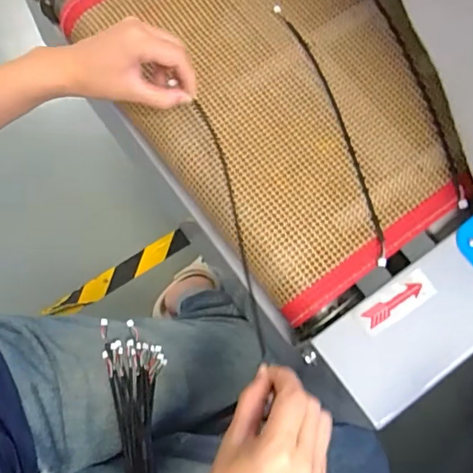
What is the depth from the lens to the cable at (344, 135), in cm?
46.3
